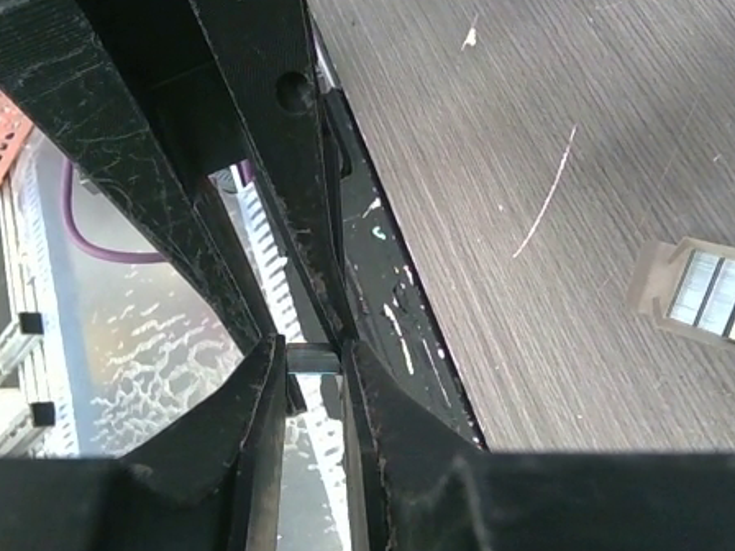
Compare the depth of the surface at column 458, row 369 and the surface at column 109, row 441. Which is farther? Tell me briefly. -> The surface at column 109, row 441, I'd say.
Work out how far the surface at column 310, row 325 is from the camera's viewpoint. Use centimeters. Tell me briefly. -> Its depth is about 47 cm.
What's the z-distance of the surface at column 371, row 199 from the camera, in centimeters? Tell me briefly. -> The camera is 45 cm from the surface at column 371, row 199.
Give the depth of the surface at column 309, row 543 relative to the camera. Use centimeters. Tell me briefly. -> Its depth is about 45 cm.
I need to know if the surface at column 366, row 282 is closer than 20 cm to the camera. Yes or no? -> No
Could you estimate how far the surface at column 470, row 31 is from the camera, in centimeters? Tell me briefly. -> I'd estimate 41 cm.
